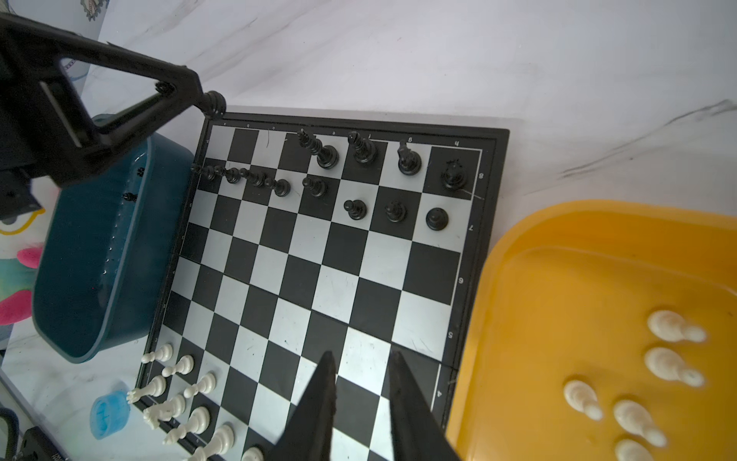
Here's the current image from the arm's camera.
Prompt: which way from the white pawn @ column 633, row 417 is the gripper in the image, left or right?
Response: left

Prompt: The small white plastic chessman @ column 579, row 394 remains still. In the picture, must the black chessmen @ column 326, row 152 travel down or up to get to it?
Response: down

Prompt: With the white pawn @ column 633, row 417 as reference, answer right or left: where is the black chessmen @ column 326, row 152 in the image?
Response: left

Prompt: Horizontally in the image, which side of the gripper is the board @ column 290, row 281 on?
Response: left

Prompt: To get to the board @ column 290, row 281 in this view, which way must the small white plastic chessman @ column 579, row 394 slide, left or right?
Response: left

